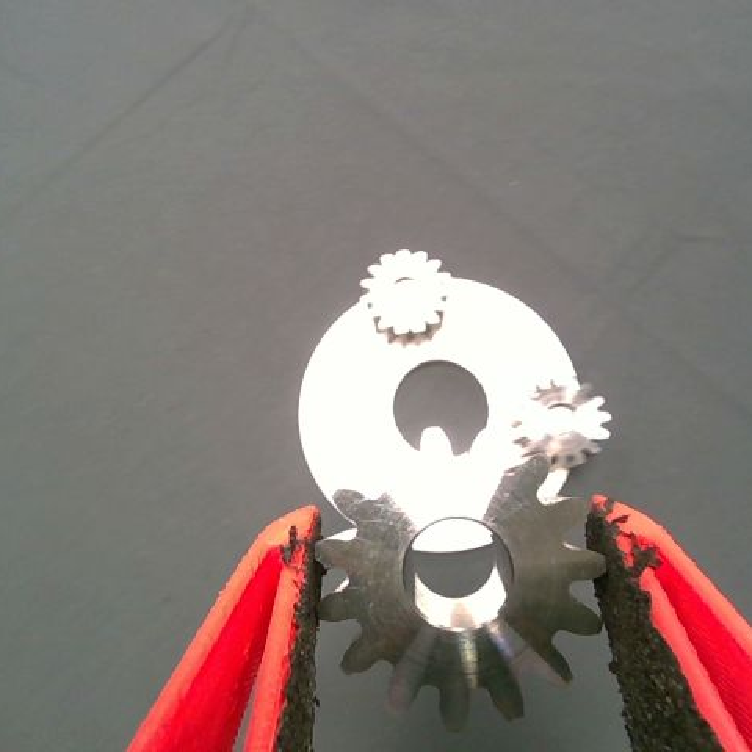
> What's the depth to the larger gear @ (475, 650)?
The camera is separated from the larger gear @ (475, 650) by 0.081 m.
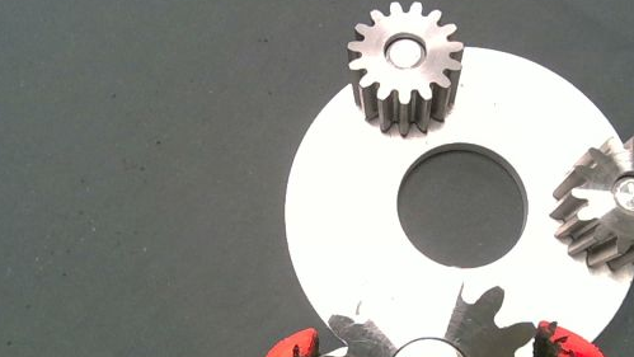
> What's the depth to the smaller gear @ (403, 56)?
The camera is separated from the smaller gear @ (403, 56) by 0.179 m.
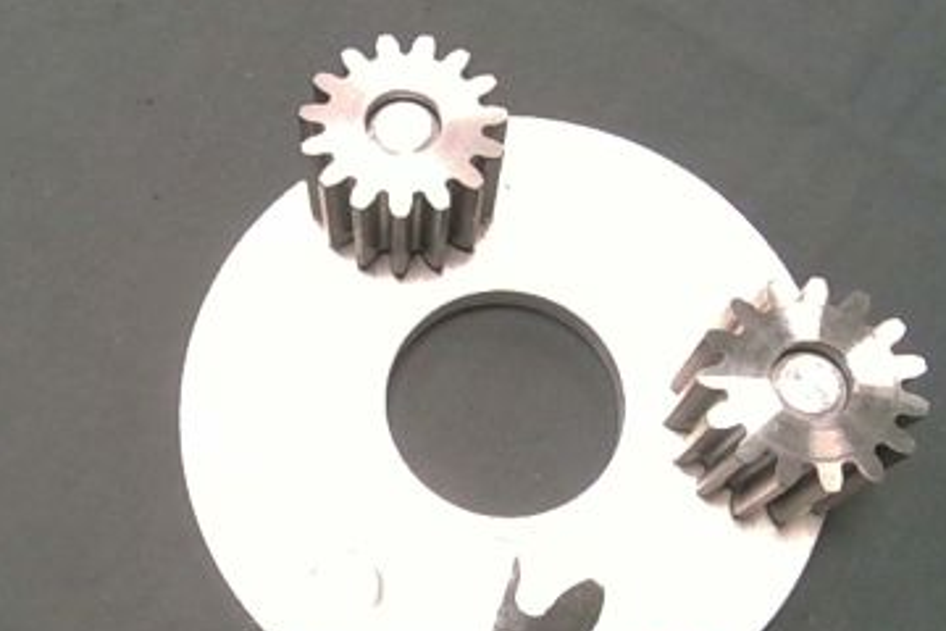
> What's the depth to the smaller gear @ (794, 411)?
The camera is separated from the smaller gear @ (794, 411) by 0.186 m.
